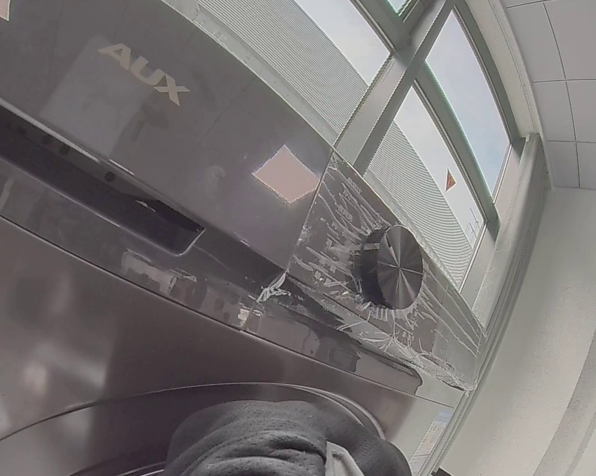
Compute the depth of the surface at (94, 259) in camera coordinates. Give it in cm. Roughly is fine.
Roughly 11 centimetres.
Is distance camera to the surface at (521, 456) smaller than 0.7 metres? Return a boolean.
false
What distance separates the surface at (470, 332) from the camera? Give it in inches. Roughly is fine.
13 inches or so.
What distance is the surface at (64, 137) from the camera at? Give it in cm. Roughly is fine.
About 9 centimetres.
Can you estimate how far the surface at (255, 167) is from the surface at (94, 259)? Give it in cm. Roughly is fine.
Just about 9 centimetres.
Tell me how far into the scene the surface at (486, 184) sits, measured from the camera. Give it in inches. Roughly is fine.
Somewhere near 68 inches.
